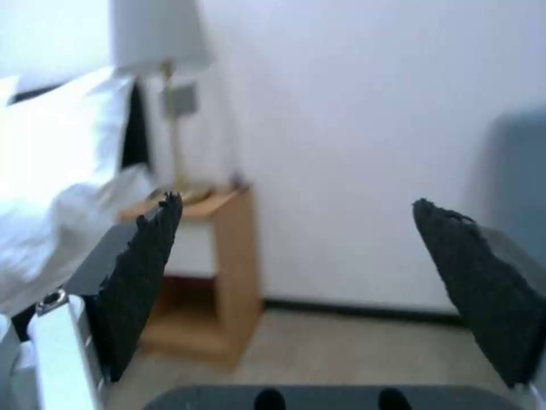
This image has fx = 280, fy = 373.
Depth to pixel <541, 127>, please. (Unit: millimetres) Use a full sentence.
In camera coordinates, pixel <541, 127> has a depth of 711 millimetres.

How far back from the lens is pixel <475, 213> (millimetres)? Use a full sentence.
Looking through the camera, pixel <475, 213> is about 921 millimetres away.

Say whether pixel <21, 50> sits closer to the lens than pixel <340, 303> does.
No.

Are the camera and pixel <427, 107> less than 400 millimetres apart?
No.

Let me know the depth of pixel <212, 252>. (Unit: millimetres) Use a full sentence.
The distance between the lens and pixel <212, 252> is 879 millimetres.

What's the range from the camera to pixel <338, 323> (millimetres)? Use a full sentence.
The camera is separated from pixel <338, 323> by 1107 millimetres.

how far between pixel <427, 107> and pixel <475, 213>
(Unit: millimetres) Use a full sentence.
The 3D distance between pixel <427, 107> and pixel <475, 213> comes to 315 millimetres.

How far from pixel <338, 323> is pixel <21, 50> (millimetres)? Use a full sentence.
distance from pixel <21, 50> to pixel <338, 323> is roughly 1820 millimetres

